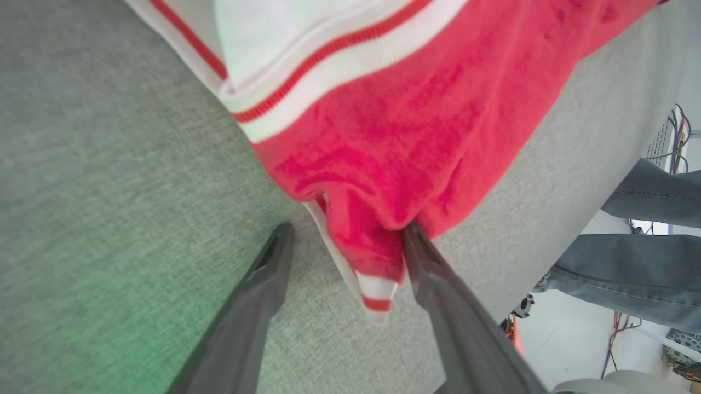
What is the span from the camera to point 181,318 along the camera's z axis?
0.275ft

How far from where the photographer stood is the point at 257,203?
8.7 cm

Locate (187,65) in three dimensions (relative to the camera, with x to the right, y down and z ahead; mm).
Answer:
(-45, -34, 75)

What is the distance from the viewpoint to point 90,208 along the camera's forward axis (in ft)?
0.234

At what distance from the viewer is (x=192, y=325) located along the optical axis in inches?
3.36

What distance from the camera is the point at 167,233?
3.11 inches

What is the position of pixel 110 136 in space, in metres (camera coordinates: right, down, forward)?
(-0.063, -0.014, 0.071)

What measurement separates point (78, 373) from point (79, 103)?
7.8cm

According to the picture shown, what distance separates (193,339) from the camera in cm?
8.6

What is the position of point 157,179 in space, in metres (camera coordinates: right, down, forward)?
(-0.053, -0.003, 0.076)

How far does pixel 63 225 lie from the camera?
0.228ft

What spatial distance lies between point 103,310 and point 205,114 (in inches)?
2.51

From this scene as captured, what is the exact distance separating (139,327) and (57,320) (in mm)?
21

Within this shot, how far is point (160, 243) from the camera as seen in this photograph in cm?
7.9

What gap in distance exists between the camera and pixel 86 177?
0.070 m

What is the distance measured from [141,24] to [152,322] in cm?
8.5

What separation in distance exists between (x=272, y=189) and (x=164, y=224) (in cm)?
3.2
